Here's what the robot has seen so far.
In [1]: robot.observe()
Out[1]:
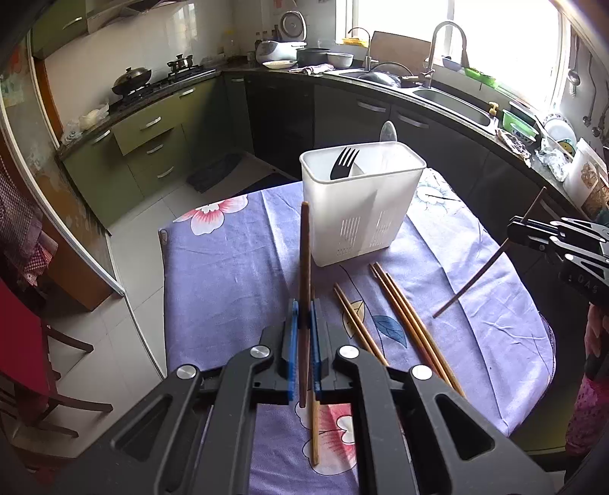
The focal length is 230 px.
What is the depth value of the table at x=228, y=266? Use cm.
35.0 centimetres.
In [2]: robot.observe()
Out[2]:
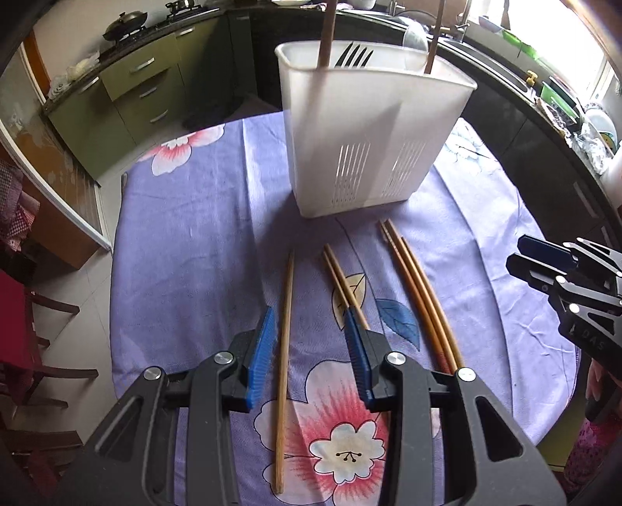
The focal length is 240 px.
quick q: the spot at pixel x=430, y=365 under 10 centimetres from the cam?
No.
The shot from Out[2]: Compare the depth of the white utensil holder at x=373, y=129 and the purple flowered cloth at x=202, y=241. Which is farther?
The purple flowered cloth.
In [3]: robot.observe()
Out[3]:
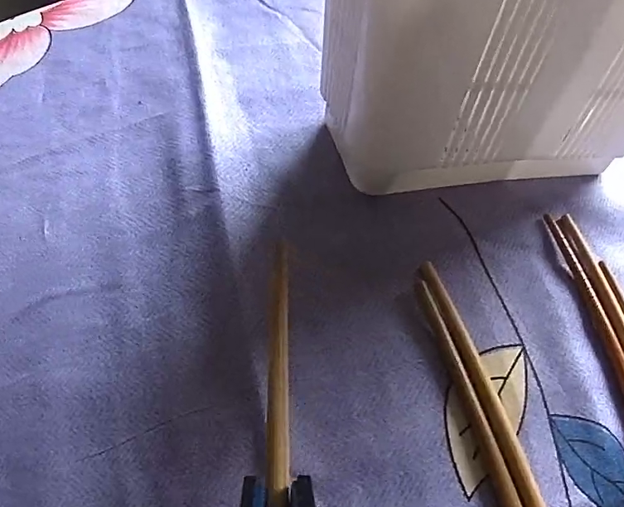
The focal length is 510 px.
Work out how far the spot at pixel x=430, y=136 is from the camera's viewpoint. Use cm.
16.9 centimetres.
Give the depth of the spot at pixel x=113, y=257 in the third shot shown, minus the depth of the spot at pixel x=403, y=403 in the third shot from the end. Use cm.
11.5 centimetres.
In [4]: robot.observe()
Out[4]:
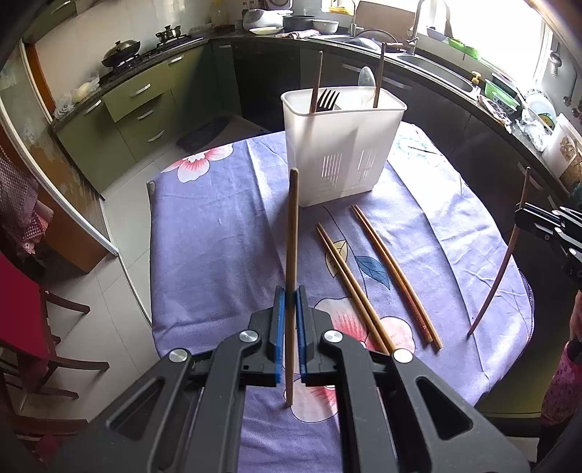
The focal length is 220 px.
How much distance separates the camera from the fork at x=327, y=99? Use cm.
23.9 centimetres.
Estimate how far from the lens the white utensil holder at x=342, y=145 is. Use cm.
23.9 centimetres.
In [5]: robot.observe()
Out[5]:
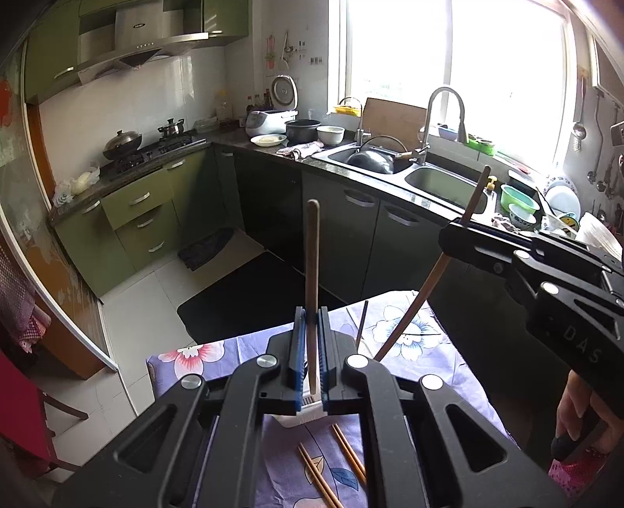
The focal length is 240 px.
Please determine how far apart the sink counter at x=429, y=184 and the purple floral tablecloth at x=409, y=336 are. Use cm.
86.0 centimetres.
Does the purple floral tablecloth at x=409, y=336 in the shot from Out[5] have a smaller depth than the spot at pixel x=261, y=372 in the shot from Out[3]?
No.
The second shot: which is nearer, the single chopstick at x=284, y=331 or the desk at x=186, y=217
The single chopstick.
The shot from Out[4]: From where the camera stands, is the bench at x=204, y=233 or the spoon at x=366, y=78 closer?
The spoon.
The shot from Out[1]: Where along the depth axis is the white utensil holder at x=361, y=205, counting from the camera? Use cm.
25.7 centimetres.
